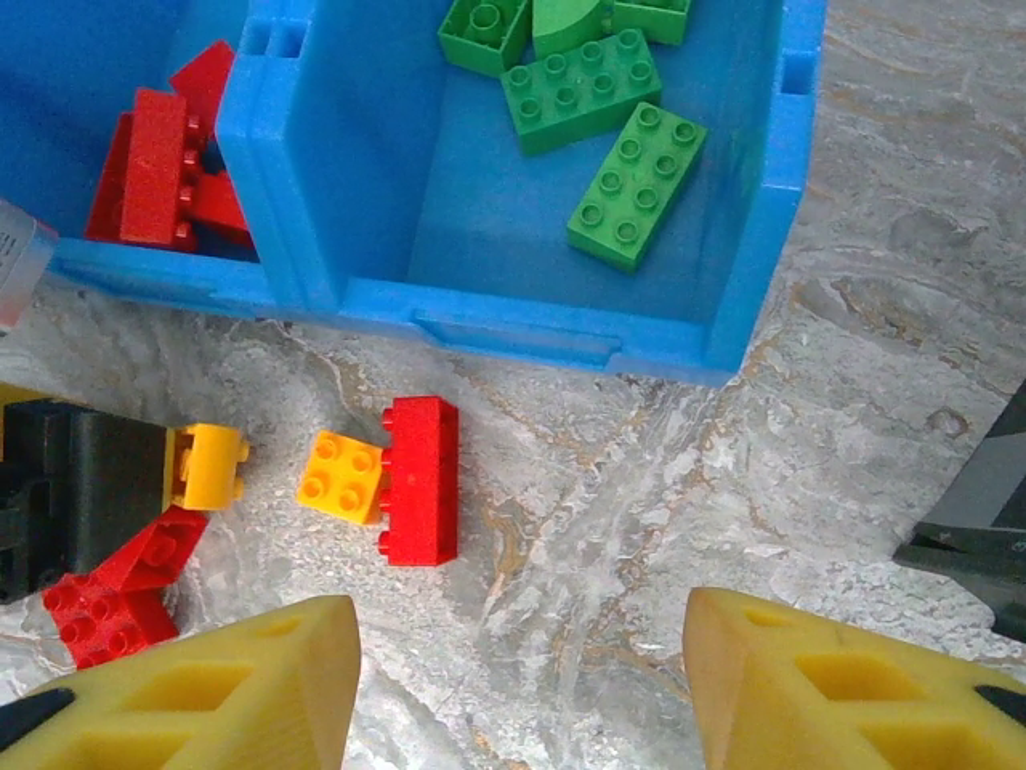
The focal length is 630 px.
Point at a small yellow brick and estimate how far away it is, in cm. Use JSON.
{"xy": [340, 482], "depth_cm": 25.2}
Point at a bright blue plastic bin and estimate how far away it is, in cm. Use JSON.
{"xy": [401, 215], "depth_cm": 26.5}
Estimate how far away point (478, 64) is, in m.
0.28
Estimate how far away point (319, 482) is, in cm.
25.0
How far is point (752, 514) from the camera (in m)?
0.24
